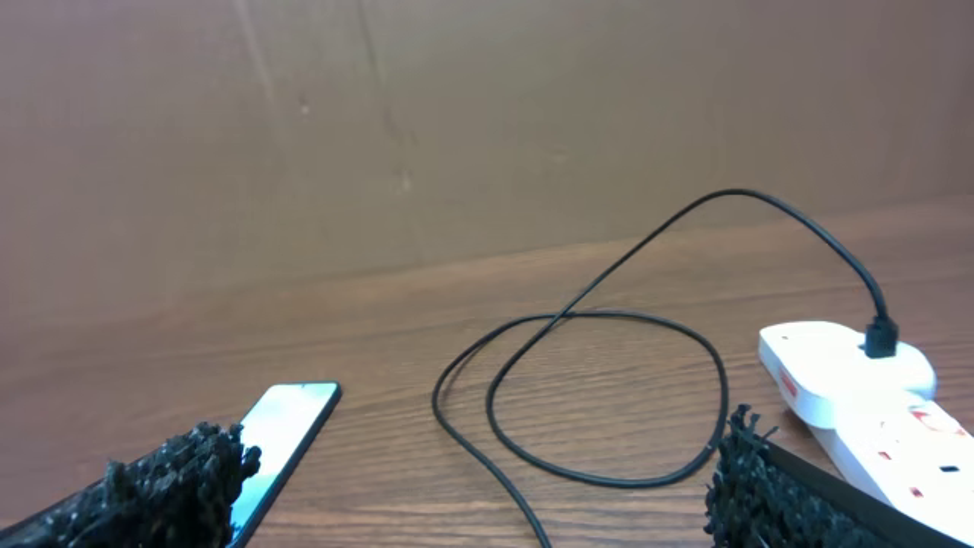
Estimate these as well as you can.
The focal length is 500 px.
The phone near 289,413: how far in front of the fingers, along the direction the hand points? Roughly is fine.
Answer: ~25 cm.
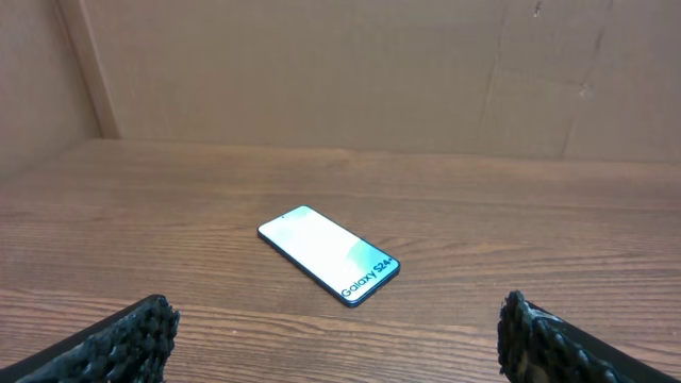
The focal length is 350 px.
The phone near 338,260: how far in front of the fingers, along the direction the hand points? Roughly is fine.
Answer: ~22 cm.
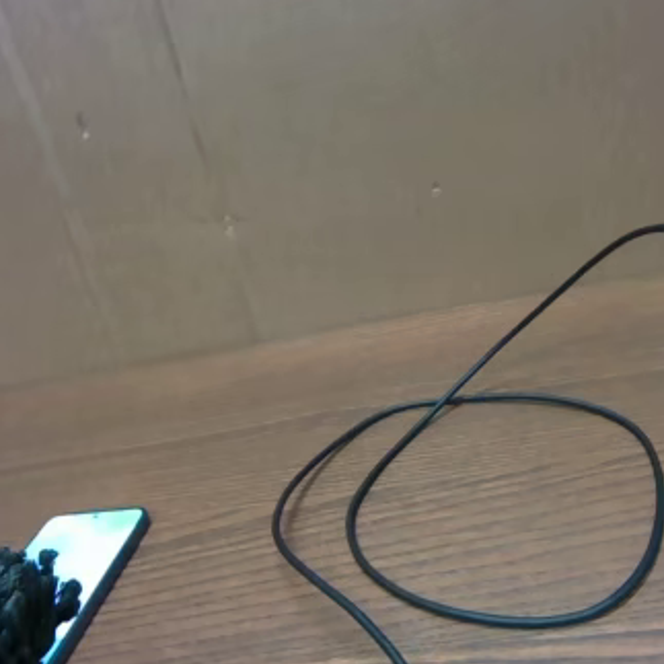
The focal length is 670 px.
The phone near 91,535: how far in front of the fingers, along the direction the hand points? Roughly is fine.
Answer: ~26 cm.
